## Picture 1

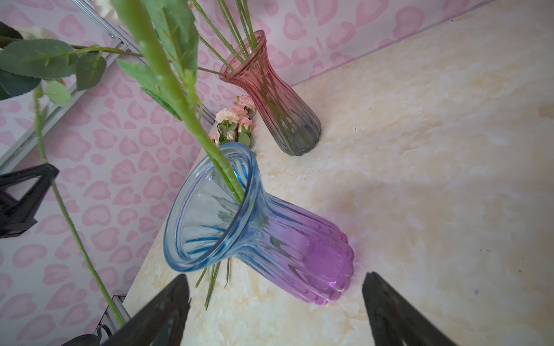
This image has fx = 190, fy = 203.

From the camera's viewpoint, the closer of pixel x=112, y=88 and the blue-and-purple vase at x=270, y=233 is the blue-and-purple vase at x=270, y=233.
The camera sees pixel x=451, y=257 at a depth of 21.2 cm.
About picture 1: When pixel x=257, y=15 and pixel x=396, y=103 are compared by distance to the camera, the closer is pixel x=396, y=103.
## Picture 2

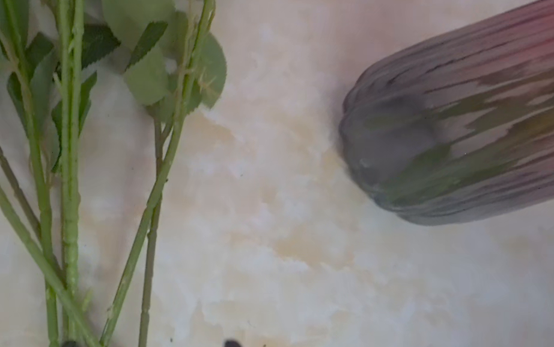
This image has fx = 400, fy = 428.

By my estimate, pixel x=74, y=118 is 17.7 cm from the camera.
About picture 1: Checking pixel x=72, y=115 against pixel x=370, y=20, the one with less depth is pixel x=370, y=20.
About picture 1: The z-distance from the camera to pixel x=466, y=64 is 30.6 cm.
